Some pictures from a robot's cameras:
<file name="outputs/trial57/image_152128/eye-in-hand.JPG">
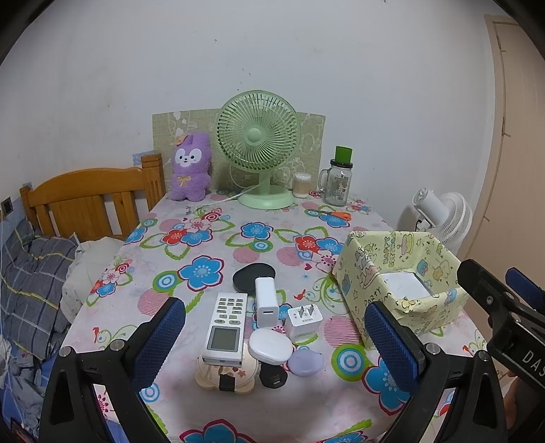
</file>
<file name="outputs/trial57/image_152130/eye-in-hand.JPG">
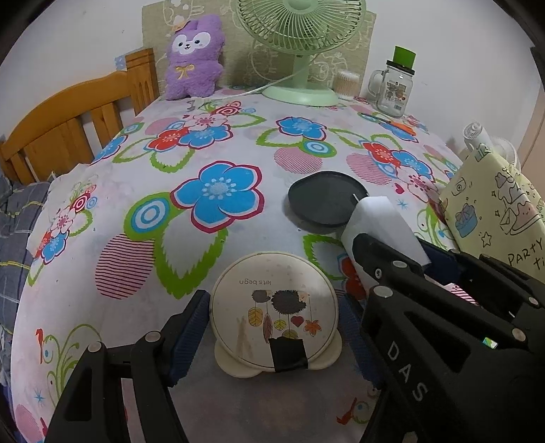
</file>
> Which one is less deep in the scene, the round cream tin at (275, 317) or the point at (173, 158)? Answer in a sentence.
Of the round cream tin at (275, 317) and the point at (173, 158), the lower depth value goes to the round cream tin at (275, 317).
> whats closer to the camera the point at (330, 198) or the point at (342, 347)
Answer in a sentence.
Checking the point at (330, 198) against the point at (342, 347), the one with less depth is the point at (342, 347).
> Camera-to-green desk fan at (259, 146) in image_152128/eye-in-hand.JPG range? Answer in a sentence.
The camera is separated from the green desk fan at (259, 146) in image_152128/eye-in-hand.JPG by 50.3 cm.
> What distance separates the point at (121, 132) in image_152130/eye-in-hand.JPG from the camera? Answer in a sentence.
The point at (121, 132) in image_152130/eye-in-hand.JPG has a depth from the camera of 29.4 cm.
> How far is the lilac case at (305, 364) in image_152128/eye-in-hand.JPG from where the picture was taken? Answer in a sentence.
Relative to the camera, the lilac case at (305, 364) in image_152128/eye-in-hand.JPG sits at a depth of 21.7 cm.
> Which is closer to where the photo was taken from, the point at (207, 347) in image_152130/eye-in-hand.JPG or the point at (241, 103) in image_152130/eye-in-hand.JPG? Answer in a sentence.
Of the point at (207, 347) in image_152130/eye-in-hand.JPG and the point at (241, 103) in image_152130/eye-in-hand.JPG, the lower depth value goes to the point at (207, 347) in image_152130/eye-in-hand.JPG.
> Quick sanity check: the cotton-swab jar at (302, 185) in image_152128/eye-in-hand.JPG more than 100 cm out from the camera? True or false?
false
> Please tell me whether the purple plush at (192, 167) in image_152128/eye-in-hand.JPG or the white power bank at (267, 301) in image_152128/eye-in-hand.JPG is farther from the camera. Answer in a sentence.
Looking at the purple plush at (192, 167) in image_152128/eye-in-hand.JPG and the white power bank at (267, 301) in image_152128/eye-in-hand.JPG, the one further back is the purple plush.
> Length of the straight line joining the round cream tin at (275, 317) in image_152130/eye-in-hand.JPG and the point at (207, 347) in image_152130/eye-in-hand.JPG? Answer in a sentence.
Taking depth into account, the round cream tin at (275, 317) in image_152130/eye-in-hand.JPG and the point at (207, 347) in image_152130/eye-in-hand.JPG are 4.4 cm apart.
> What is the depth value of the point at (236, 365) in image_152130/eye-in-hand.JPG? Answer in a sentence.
Measured from the camera, the point at (236, 365) in image_152130/eye-in-hand.JPG is 9.1 cm away.
